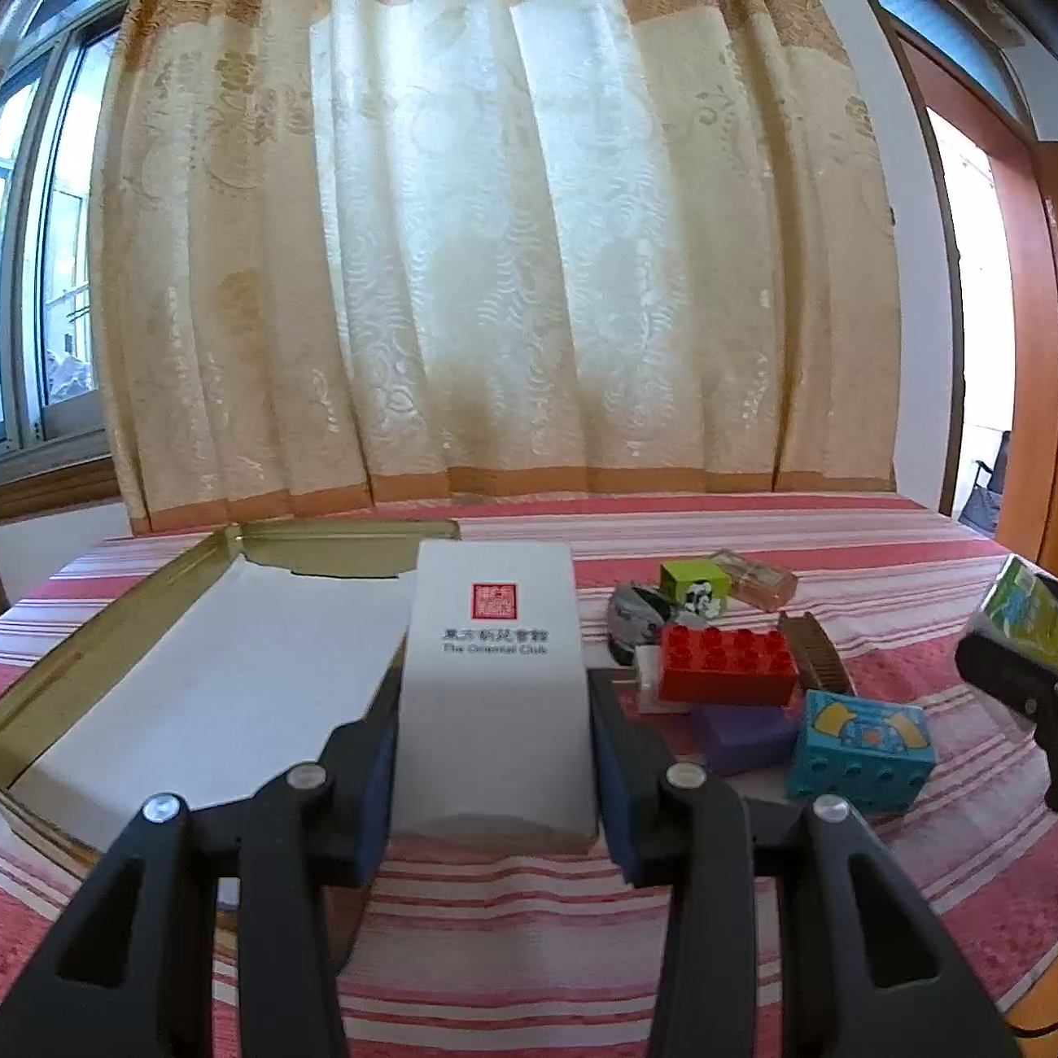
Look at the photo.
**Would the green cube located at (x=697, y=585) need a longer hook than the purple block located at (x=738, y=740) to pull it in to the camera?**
yes

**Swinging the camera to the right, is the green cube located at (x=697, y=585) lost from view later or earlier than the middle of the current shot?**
later

